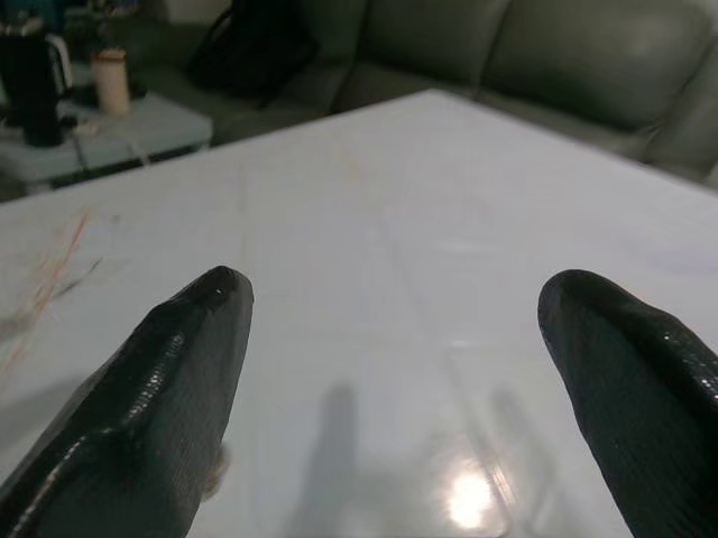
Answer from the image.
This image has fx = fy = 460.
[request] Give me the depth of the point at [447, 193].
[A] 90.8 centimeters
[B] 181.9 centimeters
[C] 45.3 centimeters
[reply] [C]
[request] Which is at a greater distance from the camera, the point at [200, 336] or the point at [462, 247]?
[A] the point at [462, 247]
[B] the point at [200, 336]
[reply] [A]
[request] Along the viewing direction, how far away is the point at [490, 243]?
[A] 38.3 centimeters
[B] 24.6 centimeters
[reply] [A]
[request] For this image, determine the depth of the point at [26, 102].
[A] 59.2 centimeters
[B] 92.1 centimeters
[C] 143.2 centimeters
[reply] [B]
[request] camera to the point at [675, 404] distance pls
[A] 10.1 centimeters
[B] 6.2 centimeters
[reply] [B]
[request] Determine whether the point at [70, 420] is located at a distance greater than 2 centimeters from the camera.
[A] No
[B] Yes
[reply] [B]
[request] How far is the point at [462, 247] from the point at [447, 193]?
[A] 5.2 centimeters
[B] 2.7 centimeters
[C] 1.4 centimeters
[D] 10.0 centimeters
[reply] [D]
